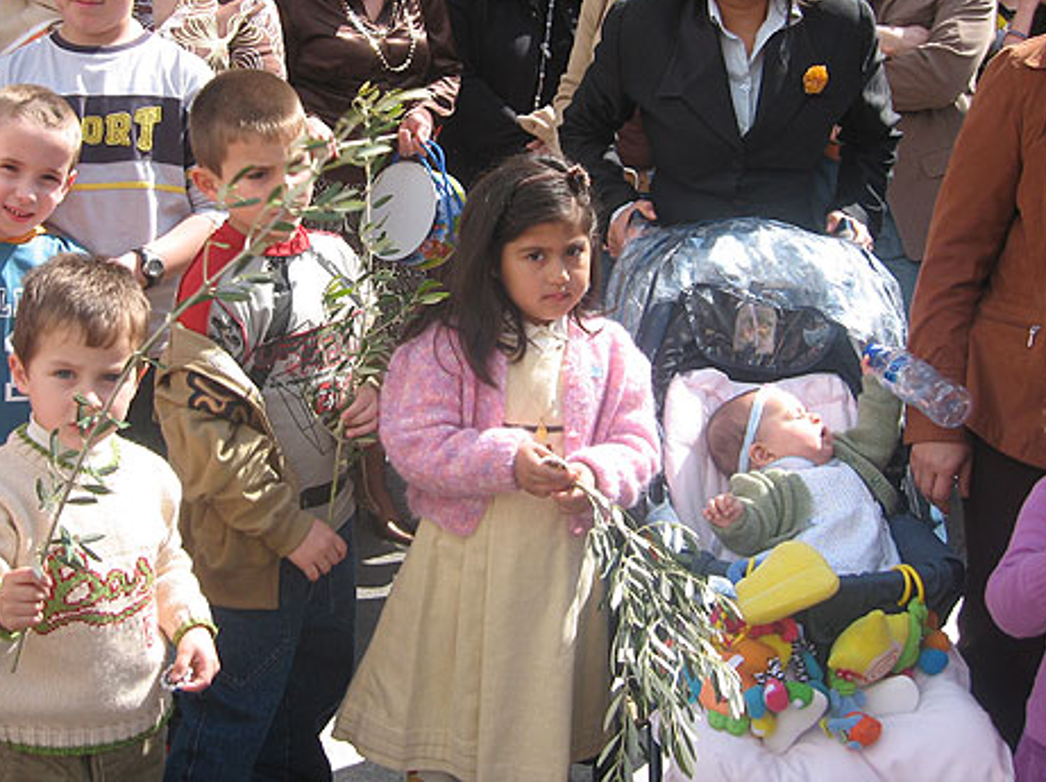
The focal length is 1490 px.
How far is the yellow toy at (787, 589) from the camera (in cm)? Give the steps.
Edges: (739, 613), (830, 566)
Physical size: about 19.2 cm
Apparent size = sqrt((830 - 739)^2 + (613 - 566)^2) = 102 px
Distance from the camera = focal length * physical size / apparent size = 1490 * 19.2 / 102 = 280.5 cm
